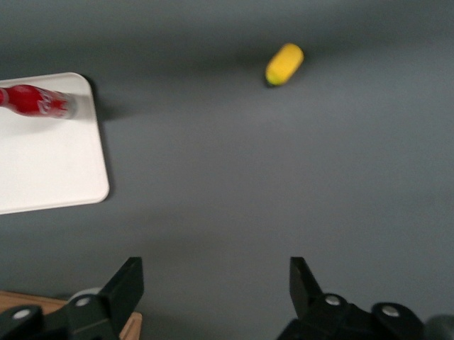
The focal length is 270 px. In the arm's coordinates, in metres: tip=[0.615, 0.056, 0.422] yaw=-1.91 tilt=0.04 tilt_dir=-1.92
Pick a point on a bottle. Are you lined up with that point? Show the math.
Bottle: pixel (29, 100)
Going straight down, the gripper lands at: (219, 169)
Offset right in the picture: about -0.296 m
Offset up in the picture: about 0.133 m
Picture right, in the arm's axes = (cos(yaw), sin(yaw)) = (cos(-1.91), sin(-1.91)) = (-0.333, -0.943)
Picture up, in the arm's axes = (-sin(yaw), cos(yaw)) = (0.943, -0.333)
Move = offset right * picture right + offset up * picture up = -0.296 * (-0.333, -0.943) + 0.133 * (0.943, -0.333) = (0.224, 0.235) m
Target = tip + move = (0.615, 0.056) + (0.224, 0.235) = (0.839, 0.291) m
Distance to move = sqrt(0.224^2 + 0.235^2) = 0.325 m
Lined up (within 0.02 m)? 0.325 >= 0.02, so no
